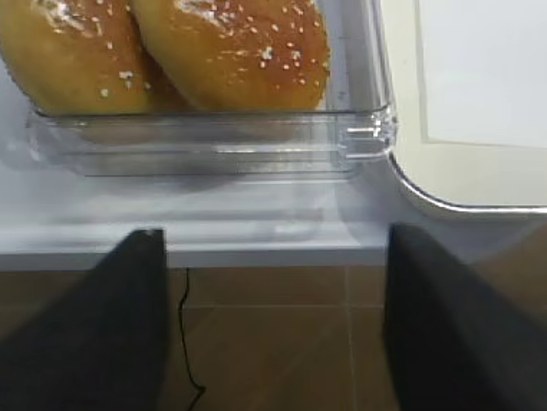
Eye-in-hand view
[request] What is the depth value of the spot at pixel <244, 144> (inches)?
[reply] about 10.2 inches
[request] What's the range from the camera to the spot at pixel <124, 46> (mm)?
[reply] about 260 millimetres
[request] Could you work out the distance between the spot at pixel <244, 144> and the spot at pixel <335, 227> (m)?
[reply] about 0.050 metres
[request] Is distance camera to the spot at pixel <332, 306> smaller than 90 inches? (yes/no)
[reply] yes
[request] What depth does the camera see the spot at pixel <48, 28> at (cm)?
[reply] about 24.4 centimetres
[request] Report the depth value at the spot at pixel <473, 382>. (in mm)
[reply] about 79 millimetres
